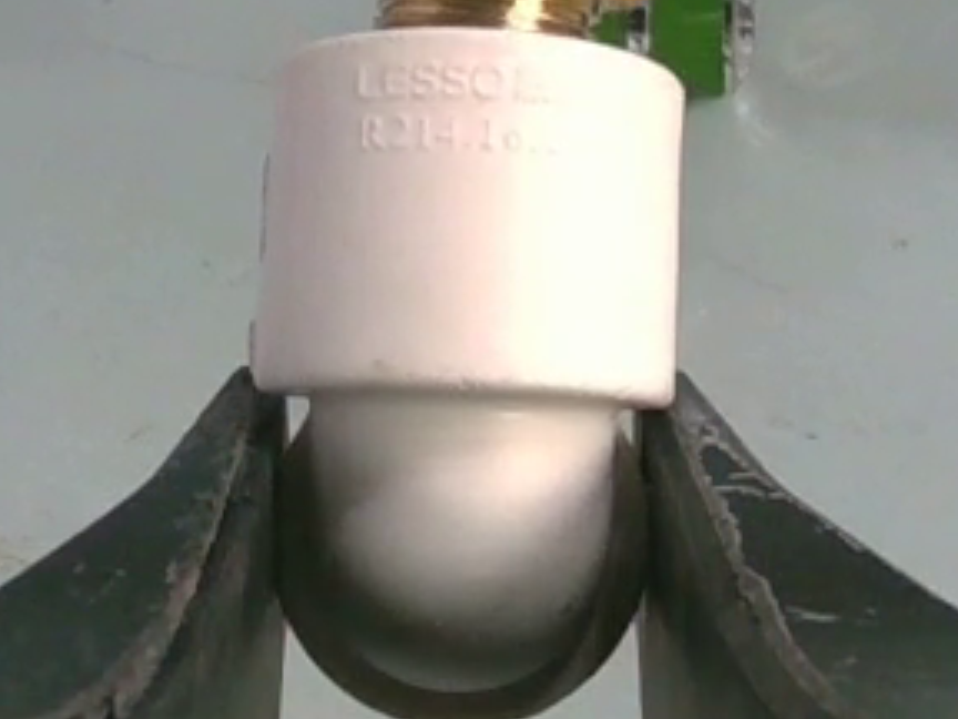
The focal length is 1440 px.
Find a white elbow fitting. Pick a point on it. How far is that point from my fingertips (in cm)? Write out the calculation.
Where the fingertips would meet: at (476, 400), depth ≈ 14.9 cm
White elbow fitting: at (474, 174), depth ≈ 11.2 cm
Ahead = object depth − fingertip depth = 11.2 − 14.9 = -3.7 cm
Right of the fingertips ≈ 0.0 cm
Down from the fingertips ≈ -2.2 cm
Distance = √(ahead² + right² + down²) = √((-3.7)² + 0.0² + (-2.2)²) = 4.3 cm
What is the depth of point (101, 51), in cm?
48.3
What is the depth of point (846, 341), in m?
0.41
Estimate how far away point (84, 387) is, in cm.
42.5
